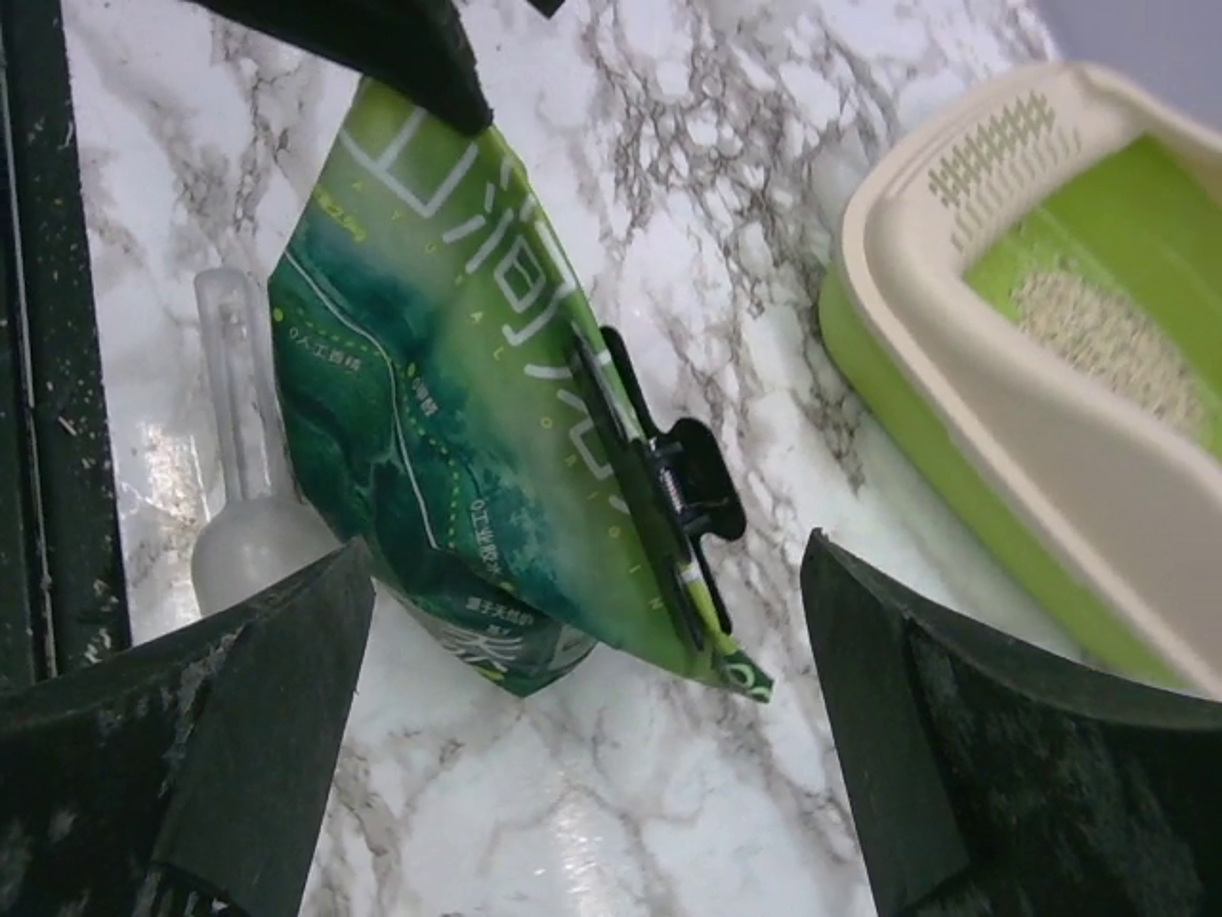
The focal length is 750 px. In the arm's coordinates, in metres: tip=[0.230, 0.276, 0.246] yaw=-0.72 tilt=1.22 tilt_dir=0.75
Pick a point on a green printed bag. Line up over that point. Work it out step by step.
Green printed bag: pixel (430, 306)
Where the gripper would land: (503, 637)
Gap right in the picture ≈ -0.034 m
Gap up in the picture ≈ 0.094 m
Picture right, in the arm's axes = (cos(yaw), sin(yaw)) = (cos(-0.72), sin(-0.72)) = (0.752, -0.659)
Picture up, in the arm's axes = (-sin(yaw), cos(yaw)) = (0.659, 0.752)
Move = gap right · picture right + gap up · picture up = -0.034 · (0.752, -0.659) + 0.094 · (0.659, 0.752) = (0.036, 0.093) m
New position = tip + move = (0.230, 0.276) + (0.036, 0.093) = (0.266, 0.369) m
Length of the move = √(0.036² + 0.093²) = 0.100 m
Already lined up (within 0.02 m)? 0.100 ≥ 0.02, so no
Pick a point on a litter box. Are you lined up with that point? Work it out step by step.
Litter box: pixel (1058, 172)
Where the gripper would land: (503, 637)
Gap right in the picture ≈ 0.319 m
Gap up in the picture ≈ 0.277 m
Picture right, in the arm's axes = (cos(yaw), sin(yaw)) = (cos(-0.72), sin(-0.72)) = (0.752, -0.659)
Picture up, in the arm's axes = (-sin(yaw), cos(yaw)) = (0.659, 0.752)
Move = gap right · picture right + gap up · picture up = 0.319 · (0.752, -0.659) + 0.277 · (0.659, 0.752) = (0.422, -0.002) m
New position = tip + move = (0.230, 0.276) + (0.422, -0.002) = (0.652, 0.274) m
Length of the move = √(0.422² + (-0.002)²) = 0.422 m
Lined up (within 0.02 m)? 0.422 ≥ 0.02, so no
